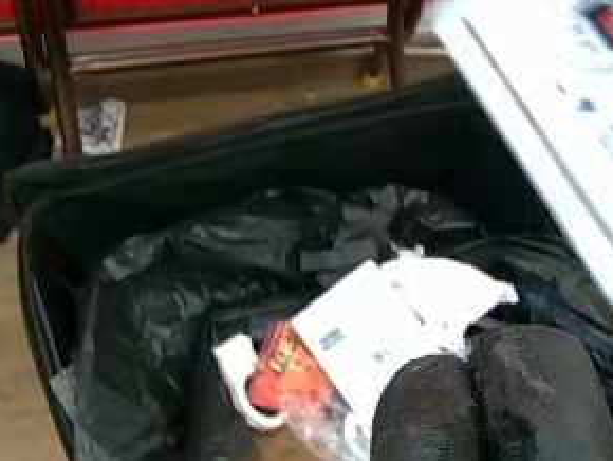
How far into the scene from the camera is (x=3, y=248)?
108.7cm

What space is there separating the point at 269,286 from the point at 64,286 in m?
0.188

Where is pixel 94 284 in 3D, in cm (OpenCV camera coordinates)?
(-17.4, 4.5, 74.8)

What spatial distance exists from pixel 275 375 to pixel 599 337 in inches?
12.01

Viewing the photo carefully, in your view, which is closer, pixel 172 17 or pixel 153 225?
pixel 153 225

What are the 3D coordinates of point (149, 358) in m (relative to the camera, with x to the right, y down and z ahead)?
(-0.134, 0.111, 0.771)

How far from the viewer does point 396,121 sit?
83.7 cm

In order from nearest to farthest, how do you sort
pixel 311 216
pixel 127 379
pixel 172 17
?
pixel 127 379 < pixel 311 216 < pixel 172 17

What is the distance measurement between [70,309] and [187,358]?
0.370 feet

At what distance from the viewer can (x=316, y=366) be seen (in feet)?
2.649

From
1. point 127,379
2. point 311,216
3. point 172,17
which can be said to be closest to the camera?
point 127,379

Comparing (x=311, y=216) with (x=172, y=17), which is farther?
(x=172, y=17)

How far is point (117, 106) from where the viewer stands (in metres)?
1.152

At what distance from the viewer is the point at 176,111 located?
1173 mm

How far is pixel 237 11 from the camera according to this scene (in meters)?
1.023

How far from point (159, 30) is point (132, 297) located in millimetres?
403

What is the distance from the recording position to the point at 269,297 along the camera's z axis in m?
0.843

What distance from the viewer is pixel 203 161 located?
0.788 meters

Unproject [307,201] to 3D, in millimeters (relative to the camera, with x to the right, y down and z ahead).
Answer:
(3, -28, 856)

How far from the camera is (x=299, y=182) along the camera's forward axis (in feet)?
2.803

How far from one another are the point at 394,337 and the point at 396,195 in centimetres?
17.8

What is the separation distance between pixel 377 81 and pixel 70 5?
417 mm

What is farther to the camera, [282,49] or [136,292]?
[282,49]
